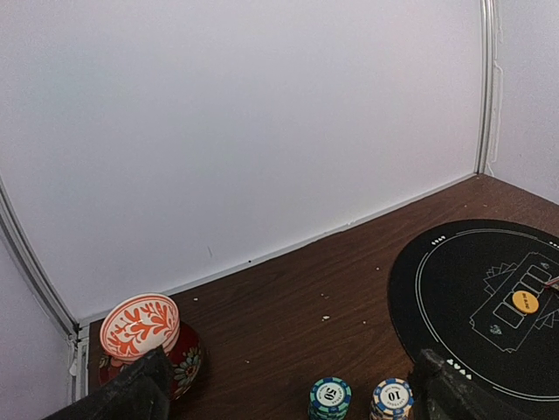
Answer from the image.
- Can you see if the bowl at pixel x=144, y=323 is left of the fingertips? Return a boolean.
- True
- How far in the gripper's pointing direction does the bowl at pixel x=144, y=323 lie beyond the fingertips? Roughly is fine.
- The bowl at pixel x=144, y=323: 0.21 meters.
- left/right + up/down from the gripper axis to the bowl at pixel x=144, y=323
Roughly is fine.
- Move 0.21 meters left and 0.20 meters down.
